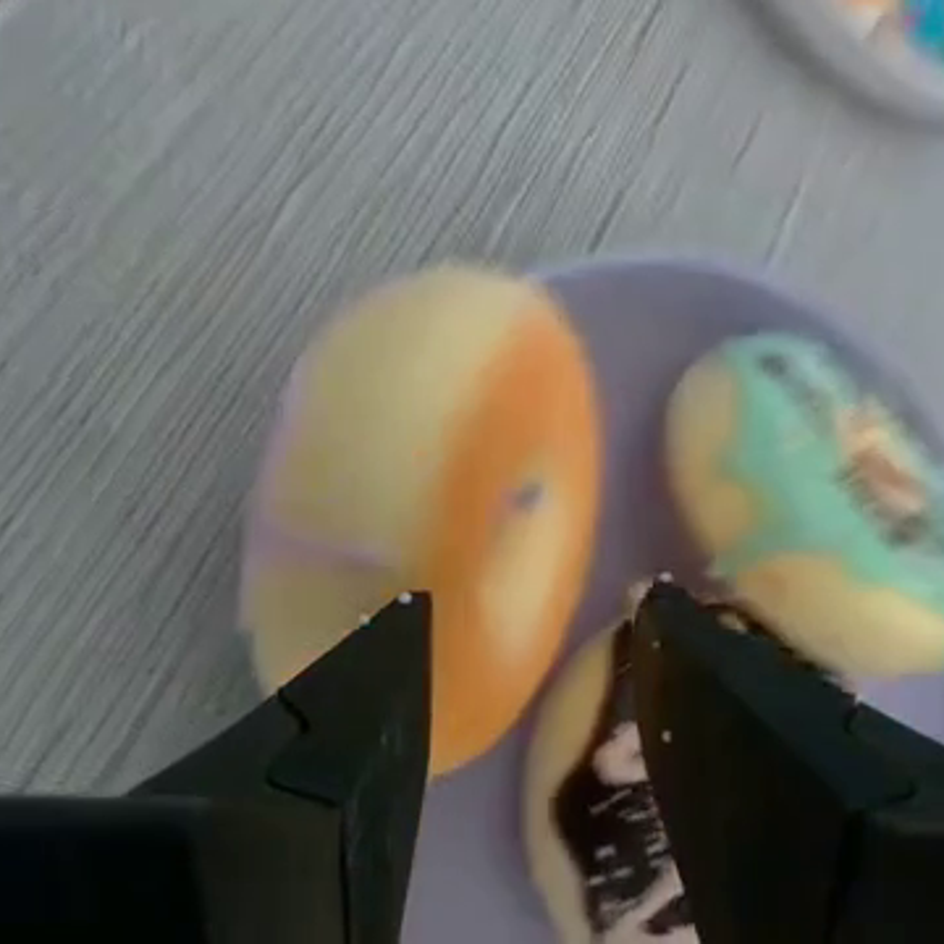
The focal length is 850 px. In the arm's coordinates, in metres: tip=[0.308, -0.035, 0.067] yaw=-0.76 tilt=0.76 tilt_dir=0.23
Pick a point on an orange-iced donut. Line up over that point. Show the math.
Orange-iced donut: pixel (436, 512)
Spot straight below the gripper: (449, 638)
Offset right in the picture ~ -0.003 m
Offset up in the picture ~ 0.018 m
Picture right, in the arm's axes = (cos(yaw), sin(yaw)) = (cos(-0.76), sin(-0.76)) = (0.725, -0.689)
Picture up, in the arm's axes = (-sin(yaw), cos(yaw)) = (0.689, 0.725)
Move = offset right * picture right + offset up * picture up = -0.003 * (0.725, -0.689) + 0.018 * (0.689, 0.725) = (0.010, 0.015) m
Target = tip + move = (0.308, -0.035) + (0.010, 0.015) = (0.318, -0.020) m
Length of the move = sqrt(0.010**2 + 0.015**2) = 0.018 m
Already lined up (within 0.02 m)? 0.018 < 0.02, so yes
